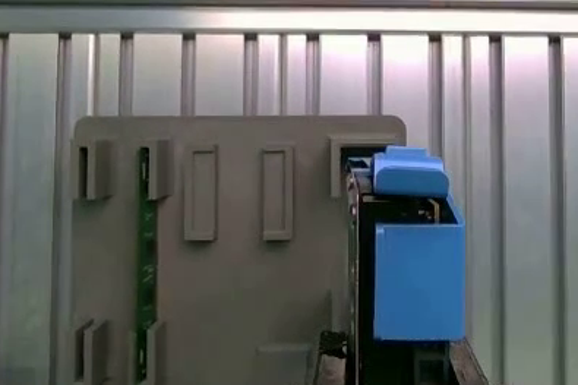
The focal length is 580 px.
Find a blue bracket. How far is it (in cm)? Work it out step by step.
Location: (420, 255)
Edges: (375, 244), (465, 243)
Apparent size = √((465 − 375)² + (244 − 243)²) = 90 px
Physical size ≈ 1.9 cm
Depth = focal length × physical size ÷ apparent size = 580 × 1.9 ÷ 90 = 12.2 cm
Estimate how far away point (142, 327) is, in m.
0.334
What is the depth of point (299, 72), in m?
0.373
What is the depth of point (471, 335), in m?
0.369
